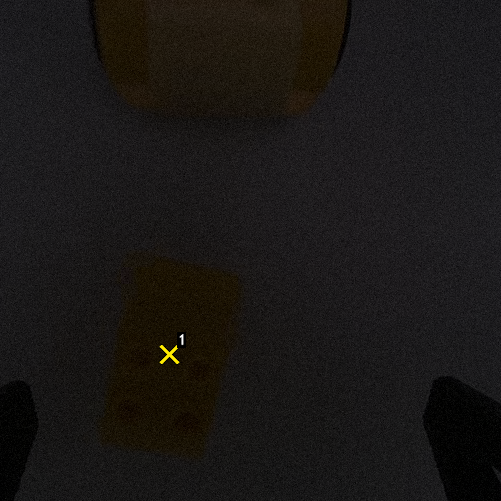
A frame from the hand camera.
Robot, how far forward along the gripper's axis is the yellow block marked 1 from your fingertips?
0.016 m
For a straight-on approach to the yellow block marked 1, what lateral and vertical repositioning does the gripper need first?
left by 0.017 m, up by 0.000 m
